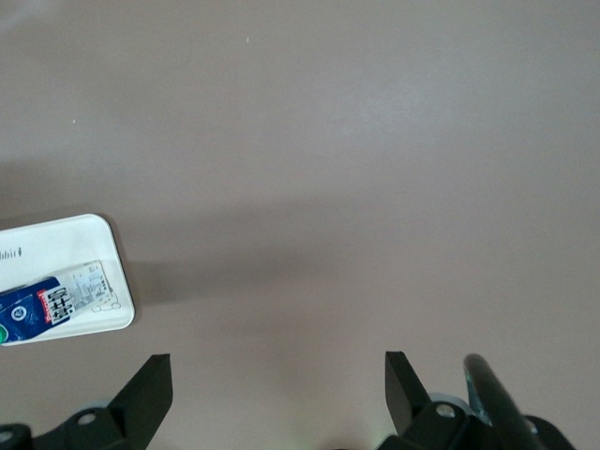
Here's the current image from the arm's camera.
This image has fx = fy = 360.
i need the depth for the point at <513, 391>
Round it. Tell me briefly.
Approximately 64 cm.
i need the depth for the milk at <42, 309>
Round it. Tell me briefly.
Approximately 51 cm.
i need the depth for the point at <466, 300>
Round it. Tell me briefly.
Approximately 61 cm.
